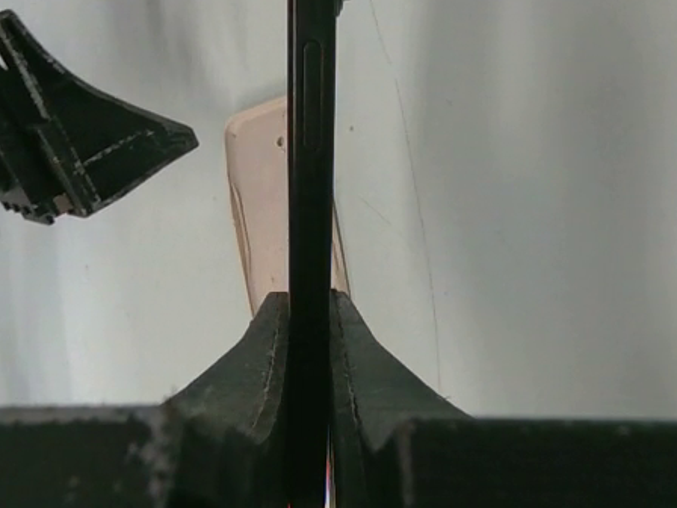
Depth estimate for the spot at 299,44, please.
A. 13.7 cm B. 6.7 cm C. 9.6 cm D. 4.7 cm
C. 9.6 cm
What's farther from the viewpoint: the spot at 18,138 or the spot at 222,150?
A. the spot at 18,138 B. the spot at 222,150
B. the spot at 222,150
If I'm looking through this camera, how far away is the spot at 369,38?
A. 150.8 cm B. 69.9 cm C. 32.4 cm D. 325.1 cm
C. 32.4 cm
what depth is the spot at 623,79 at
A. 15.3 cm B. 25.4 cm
B. 25.4 cm
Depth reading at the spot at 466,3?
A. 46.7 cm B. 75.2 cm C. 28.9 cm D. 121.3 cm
C. 28.9 cm
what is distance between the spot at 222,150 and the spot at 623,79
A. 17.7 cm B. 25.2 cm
B. 25.2 cm
